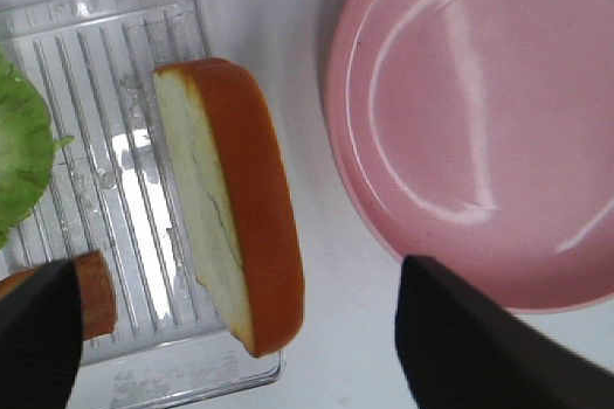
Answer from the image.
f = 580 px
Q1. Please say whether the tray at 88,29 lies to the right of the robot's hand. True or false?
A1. false

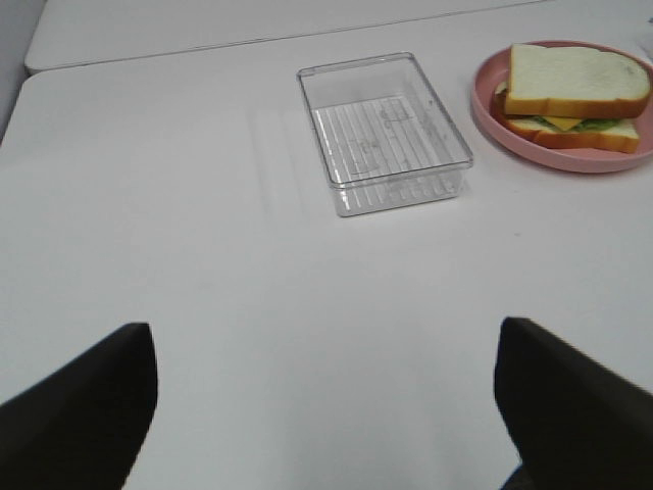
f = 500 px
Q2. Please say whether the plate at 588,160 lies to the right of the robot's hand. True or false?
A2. true

